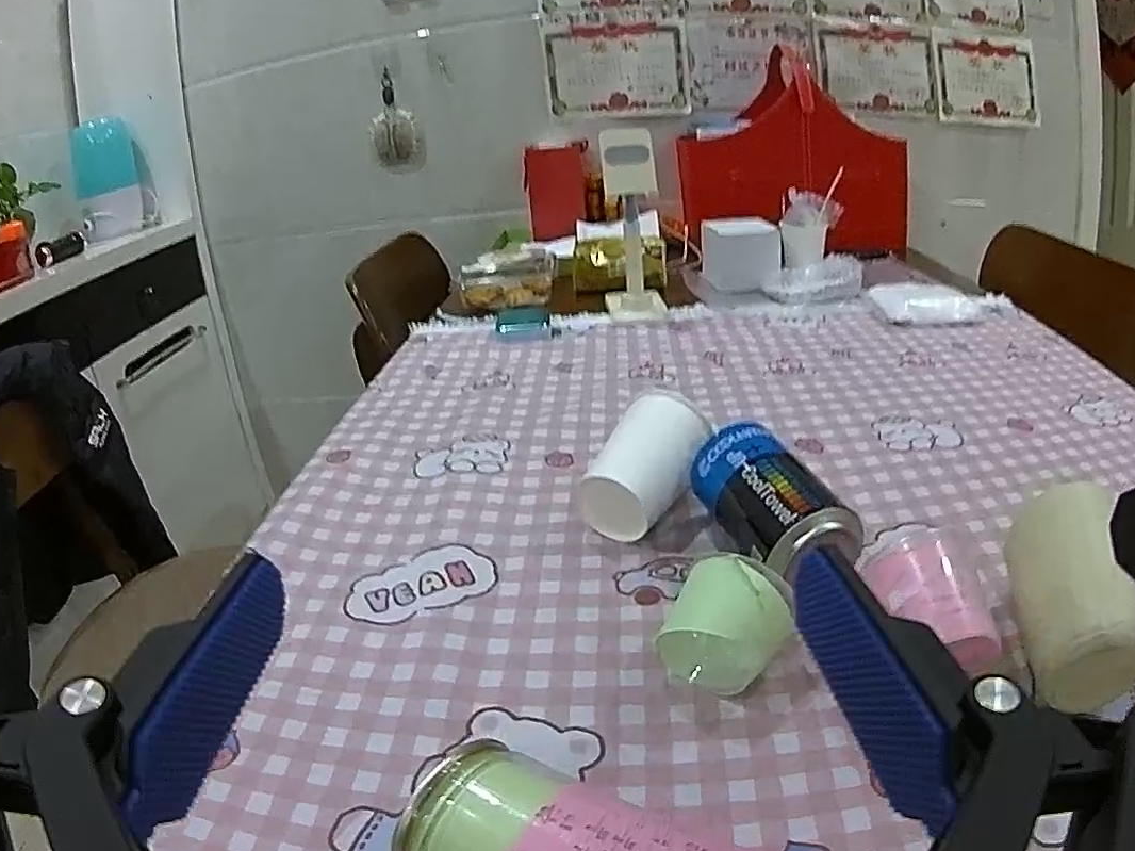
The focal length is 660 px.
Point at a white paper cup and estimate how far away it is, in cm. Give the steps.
Position in the image: (643, 463)
Opposite edges: (598, 534), (688, 401)
Span in pixels = √((688 − 598)² + (534 − 401)²) = 161 px
Physical span ≈ 10.5 cm
Distance from the camera = focal length × physical span / span in pixels = 660 × 10.5 / 161 = 43.0 cm
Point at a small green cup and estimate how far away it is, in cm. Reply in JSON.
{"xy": [717, 623], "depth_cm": 26.7}
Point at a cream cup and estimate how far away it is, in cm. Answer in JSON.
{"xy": [1073, 592], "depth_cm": 21.2}
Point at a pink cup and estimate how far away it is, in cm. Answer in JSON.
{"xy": [935, 599], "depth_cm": 24.5}
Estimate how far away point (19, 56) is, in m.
1.022
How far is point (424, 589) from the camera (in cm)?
37.8
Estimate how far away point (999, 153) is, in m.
1.102
